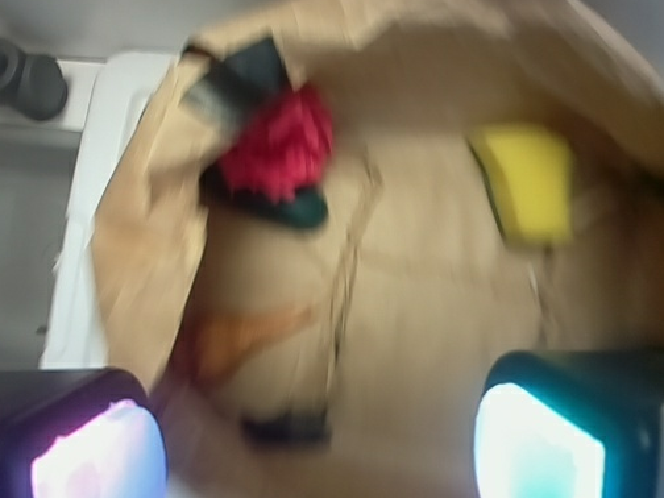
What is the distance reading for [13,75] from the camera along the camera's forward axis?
0.23 m

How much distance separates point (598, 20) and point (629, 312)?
15.4 centimetres

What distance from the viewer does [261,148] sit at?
0.632ft

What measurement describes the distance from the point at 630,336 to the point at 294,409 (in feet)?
0.60

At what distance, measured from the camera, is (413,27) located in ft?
0.53

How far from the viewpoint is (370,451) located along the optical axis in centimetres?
23.2

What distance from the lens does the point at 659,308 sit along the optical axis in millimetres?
224

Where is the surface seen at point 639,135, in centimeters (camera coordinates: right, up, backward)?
(13.1, 4.8, -18.3)

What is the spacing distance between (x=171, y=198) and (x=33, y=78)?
18.0 centimetres

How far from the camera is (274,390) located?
23.3cm

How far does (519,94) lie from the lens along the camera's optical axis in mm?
217

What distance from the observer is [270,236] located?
241mm

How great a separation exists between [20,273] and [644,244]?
433 mm

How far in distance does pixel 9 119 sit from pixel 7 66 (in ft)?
0.17

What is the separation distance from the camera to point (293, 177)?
0.679 ft

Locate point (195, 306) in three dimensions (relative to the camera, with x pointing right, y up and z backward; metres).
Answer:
(-0.075, -0.032, -0.235)

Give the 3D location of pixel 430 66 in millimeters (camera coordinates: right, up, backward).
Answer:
(48, 88, -210)
